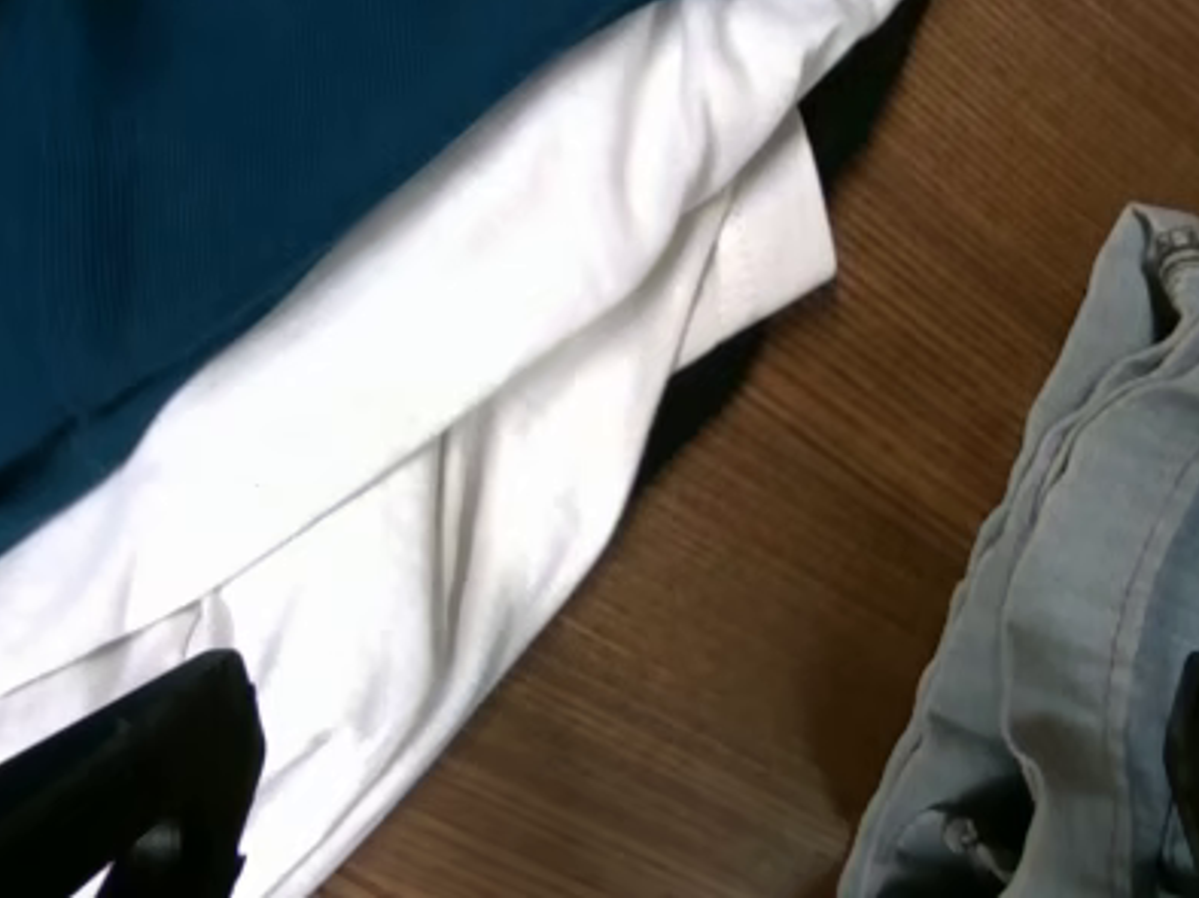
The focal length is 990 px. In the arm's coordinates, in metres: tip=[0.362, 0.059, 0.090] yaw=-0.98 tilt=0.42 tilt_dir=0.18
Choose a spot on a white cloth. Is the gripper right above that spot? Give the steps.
White cloth: at (351, 515)
Going straight down, the gripper lands at: (632, 499)
Gap right in the image ≈ -0.049 m
Gap up in the image ≈ 0.001 m
Image right, in the arm's axes = (cos(yaw), sin(yaw)) = (cos(-0.98), sin(-0.98)) = (0.557, -0.830)
Image up, in the arm's axes = (-sin(yaw), cos(yaw)) = (0.830, 0.557)
Move = gap right × image right + gap up × image up = -0.049 × (0.557, -0.830) + 0.001 × (0.830, 0.557) = (-0.026, 0.041) m
Goal = tip + move = (0.362, 0.059) + (-0.026, 0.041) = (0.336, 0.100) m
Length of the move = √((-0.026)² + 0.041²) = 0.049 m
Lined up (within 0.02 m)? 0.049 ≥ 0.02, so no
